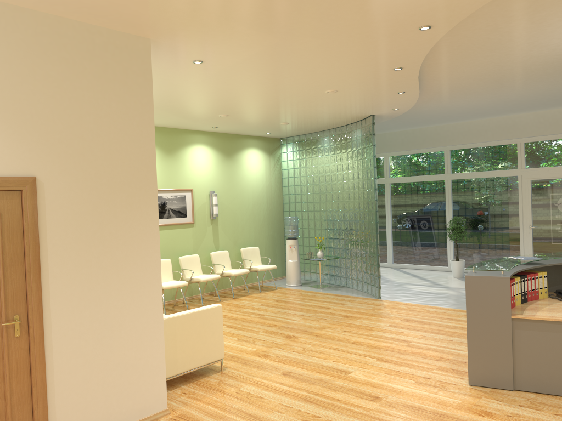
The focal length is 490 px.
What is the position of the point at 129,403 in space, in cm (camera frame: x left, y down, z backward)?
(127, 163, -410)

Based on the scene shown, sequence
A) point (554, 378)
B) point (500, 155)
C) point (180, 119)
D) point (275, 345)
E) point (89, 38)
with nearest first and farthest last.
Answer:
point (89, 38) < point (554, 378) < point (275, 345) < point (180, 119) < point (500, 155)

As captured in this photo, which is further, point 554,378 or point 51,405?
point 554,378

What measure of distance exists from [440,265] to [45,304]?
9999 mm

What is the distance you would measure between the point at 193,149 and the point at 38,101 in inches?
242

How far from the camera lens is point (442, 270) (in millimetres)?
11794

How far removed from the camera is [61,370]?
3682 millimetres

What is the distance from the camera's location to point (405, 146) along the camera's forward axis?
40.0ft

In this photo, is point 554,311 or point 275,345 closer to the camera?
point 554,311

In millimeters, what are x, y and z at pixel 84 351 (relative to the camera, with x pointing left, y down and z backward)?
(1539, 1104, -3818)

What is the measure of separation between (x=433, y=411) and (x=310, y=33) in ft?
11.4

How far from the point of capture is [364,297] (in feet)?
29.8

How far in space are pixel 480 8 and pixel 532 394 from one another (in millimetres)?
3524

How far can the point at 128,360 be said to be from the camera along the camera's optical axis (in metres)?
4.10

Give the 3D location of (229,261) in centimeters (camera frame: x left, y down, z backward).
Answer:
(106, 105, -1010)

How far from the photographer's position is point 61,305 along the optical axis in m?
3.69

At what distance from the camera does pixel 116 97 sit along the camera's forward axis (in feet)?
13.3

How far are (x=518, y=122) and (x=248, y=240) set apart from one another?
6351 mm

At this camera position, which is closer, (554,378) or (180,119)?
(554,378)

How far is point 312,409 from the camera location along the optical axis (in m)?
4.33

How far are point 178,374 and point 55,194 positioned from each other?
2.32 meters

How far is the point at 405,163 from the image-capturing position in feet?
40.5

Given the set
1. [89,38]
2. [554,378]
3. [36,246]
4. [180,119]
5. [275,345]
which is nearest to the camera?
[36,246]
